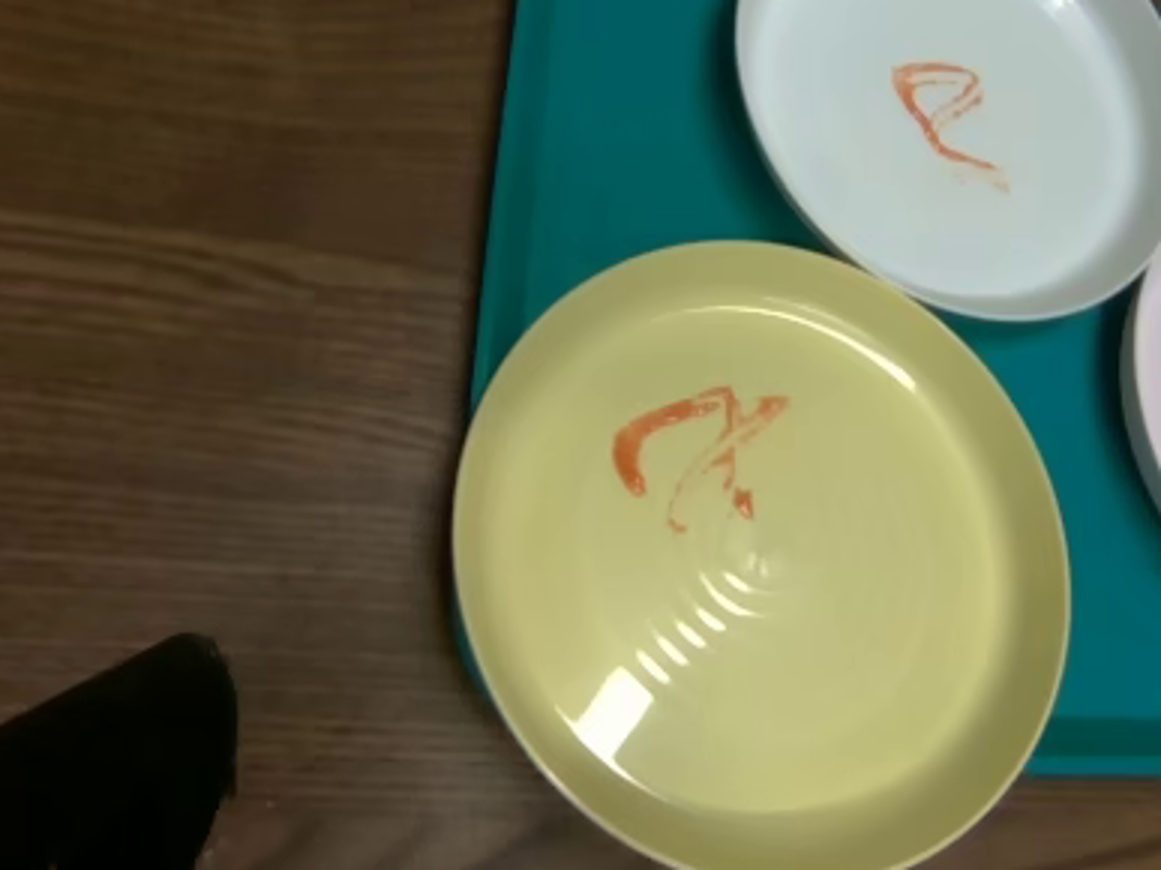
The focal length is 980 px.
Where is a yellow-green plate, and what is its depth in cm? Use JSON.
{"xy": [763, 541], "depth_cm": 29.3}
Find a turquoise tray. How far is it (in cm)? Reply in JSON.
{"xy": [628, 178], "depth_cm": 33.5}
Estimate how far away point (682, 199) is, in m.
0.338
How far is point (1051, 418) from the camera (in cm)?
34.9
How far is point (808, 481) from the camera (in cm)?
30.4
